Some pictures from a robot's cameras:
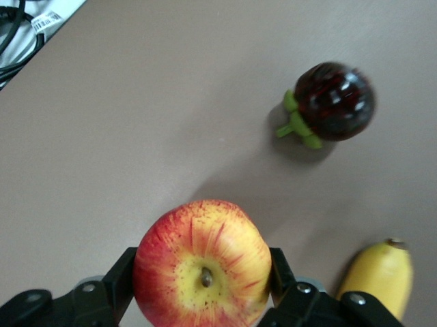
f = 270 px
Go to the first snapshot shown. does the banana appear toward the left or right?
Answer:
Right.
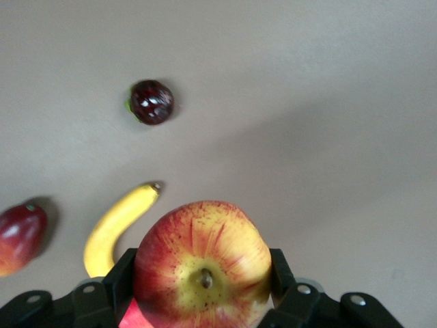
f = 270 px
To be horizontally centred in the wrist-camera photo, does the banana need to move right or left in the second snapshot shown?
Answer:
Right.
